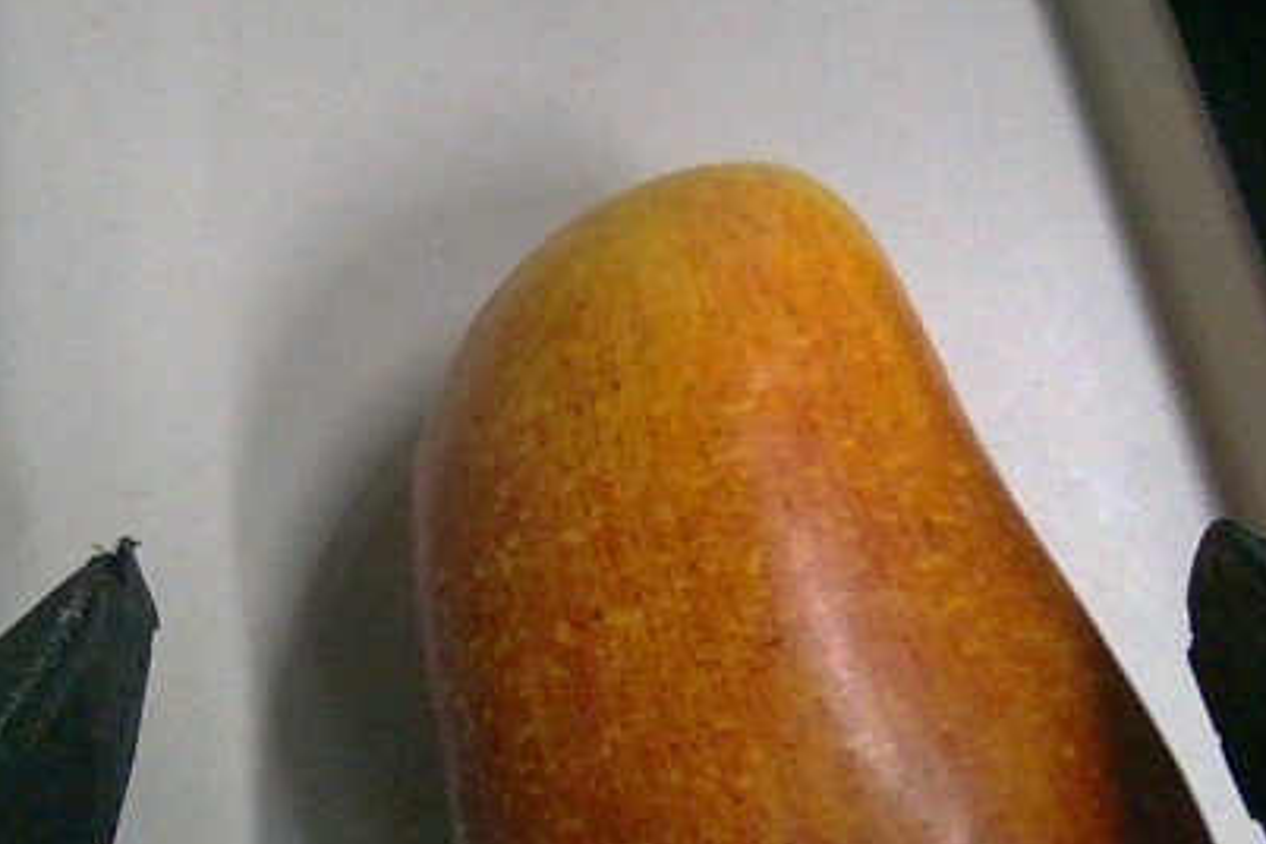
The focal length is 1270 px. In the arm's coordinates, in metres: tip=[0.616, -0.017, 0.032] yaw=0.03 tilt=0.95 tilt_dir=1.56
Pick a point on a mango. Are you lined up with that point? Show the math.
Mango: pixel (788, 637)
Spot straight below the gripper: (662, 602)
Offset right in the picture ≈ 0.008 m
Offset up in the picture ≈ -0.004 m
Picture right, in the arm's axes = (cos(yaw), sin(yaw)) = (cos(0.03), sin(0.03)) = (1.000, 0.030)
Picture up, in the arm's axes = (-sin(yaw), cos(yaw)) = (-0.030, 1.000)
Move = offset right * picture right + offset up * picture up = 0.008 * (1.000, 0.030) + (-0.004) * (-0.030, 1.000) = (0.008, -0.004) m
Goal = tip + move = (0.616, -0.017) + (0.008, -0.004) = (0.624, -0.021) m
Distance to move = sqrt(0.008^2 + (-0.004)^2) = 0.009 m
Lined up (within 0.02 m)? 0.009 < 0.02, so yes
